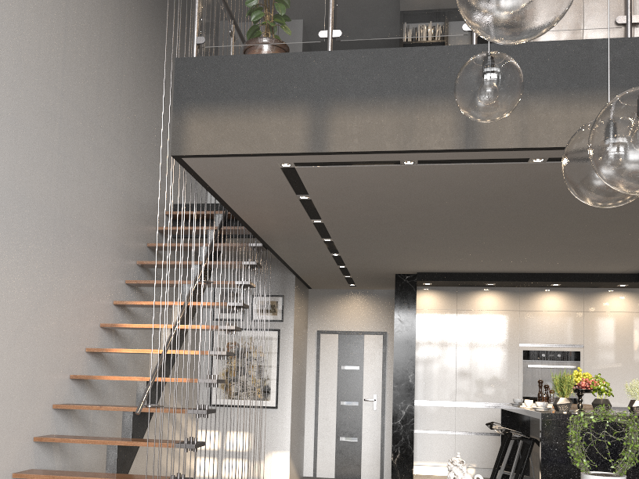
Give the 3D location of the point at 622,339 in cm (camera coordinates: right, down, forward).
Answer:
(357, 118, 809)

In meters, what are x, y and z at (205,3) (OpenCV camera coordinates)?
(-0.70, -1.43, 4.40)

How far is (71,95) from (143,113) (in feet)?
4.84

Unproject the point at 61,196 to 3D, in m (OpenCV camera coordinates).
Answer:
(-1.94, -0.32, 5.18)

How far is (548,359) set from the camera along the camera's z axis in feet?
26.7

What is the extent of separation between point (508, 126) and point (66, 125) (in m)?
3.28

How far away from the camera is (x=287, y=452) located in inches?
322

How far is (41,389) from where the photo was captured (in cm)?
476

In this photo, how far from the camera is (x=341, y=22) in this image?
14.0 ft

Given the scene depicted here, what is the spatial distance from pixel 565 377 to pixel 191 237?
13.8 feet

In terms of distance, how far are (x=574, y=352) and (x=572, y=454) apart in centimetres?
496

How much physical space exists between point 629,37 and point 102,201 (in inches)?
161

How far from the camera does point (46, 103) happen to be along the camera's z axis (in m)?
5.04

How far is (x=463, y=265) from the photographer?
299 inches

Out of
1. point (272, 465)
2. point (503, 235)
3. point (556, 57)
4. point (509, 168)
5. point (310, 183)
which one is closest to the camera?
point (556, 57)

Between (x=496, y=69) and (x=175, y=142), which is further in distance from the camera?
(x=175, y=142)

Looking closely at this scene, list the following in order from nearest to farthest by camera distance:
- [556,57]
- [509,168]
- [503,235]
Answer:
[556,57] → [509,168] → [503,235]

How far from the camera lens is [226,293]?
867 cm

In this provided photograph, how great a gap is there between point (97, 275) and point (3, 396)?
1598mm

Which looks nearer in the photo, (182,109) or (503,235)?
(182,109)

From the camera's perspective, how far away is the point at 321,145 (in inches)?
159

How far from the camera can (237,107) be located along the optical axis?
13.6 ft
